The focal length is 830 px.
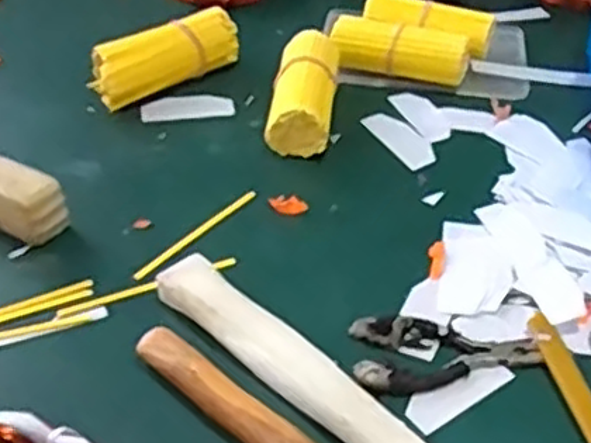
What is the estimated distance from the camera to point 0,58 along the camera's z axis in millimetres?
721

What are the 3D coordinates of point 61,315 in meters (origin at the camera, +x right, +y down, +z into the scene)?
(-0.136, 0.056, 0.510)

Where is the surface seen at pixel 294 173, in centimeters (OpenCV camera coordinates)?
(0.0, -3.5, 61.6)

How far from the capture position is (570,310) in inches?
19.66

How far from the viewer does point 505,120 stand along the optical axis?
2.151 ft

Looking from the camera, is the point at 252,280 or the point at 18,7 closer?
the point at 252,280

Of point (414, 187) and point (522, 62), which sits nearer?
point (414, 187)

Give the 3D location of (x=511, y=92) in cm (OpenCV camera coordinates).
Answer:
(18.3, -11.0, 69.6)

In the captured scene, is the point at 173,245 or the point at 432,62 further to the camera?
the point at 432,62

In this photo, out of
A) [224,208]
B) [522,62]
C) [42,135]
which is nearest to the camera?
[224,208]

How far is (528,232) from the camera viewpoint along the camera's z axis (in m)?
0.56

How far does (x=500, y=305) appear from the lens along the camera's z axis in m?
0.51

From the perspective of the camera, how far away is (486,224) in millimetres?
570

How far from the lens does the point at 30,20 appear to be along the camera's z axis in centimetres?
78.3

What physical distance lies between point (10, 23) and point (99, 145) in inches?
8.25

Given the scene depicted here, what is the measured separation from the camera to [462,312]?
0.51m

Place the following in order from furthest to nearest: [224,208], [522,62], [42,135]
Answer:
[522,62], [42,135], [224,208]

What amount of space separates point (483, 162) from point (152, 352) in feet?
0.96

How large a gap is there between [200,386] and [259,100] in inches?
11.83

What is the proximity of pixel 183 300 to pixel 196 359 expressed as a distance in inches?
2.17

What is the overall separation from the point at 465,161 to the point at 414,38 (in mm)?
123

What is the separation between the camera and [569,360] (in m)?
0.47

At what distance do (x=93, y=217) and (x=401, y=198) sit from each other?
0.687 feet
